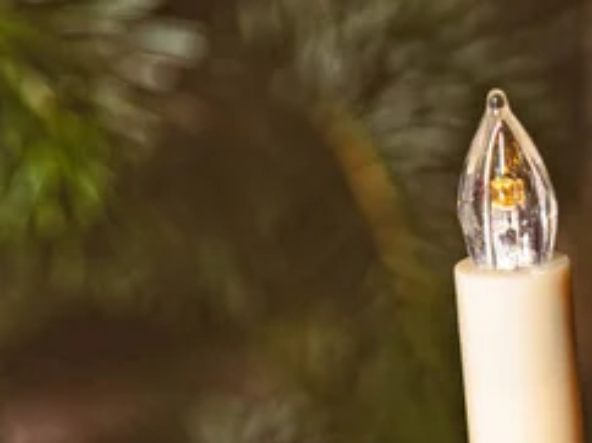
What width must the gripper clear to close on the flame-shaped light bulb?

0.6 inches.

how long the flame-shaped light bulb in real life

1.2 inches.

